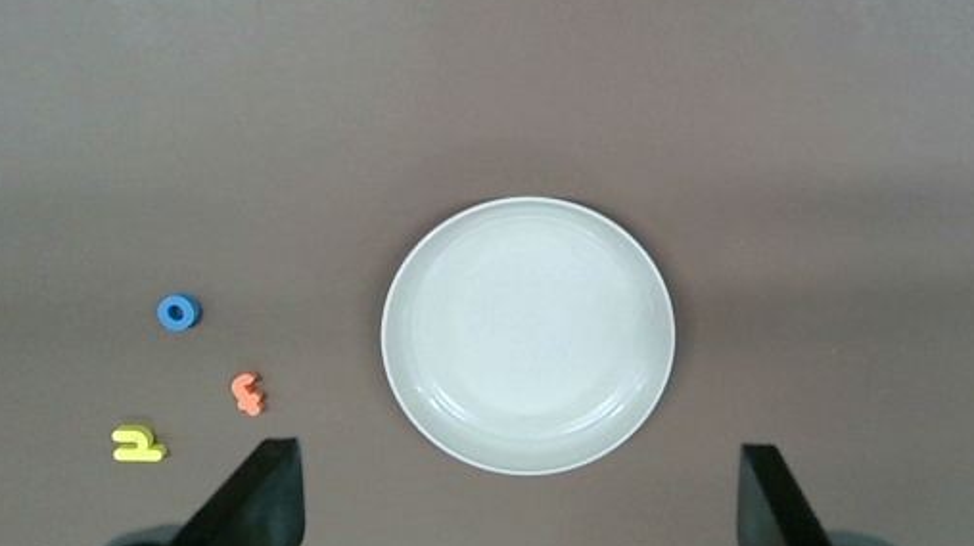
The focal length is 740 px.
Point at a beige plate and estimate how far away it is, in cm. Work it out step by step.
Pixel: (530, 334)
Opposite edges: (380, 337), (675, 337)
Apparent size = 675 − 380 = 295 px
Actual size ≈ 19.9 cm
Distance = focal length × actual size / apparent size = 740 × 19.9 / 295 = 49.9 cm
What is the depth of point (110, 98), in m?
0.487
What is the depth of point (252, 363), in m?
0.523
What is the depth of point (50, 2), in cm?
47.5
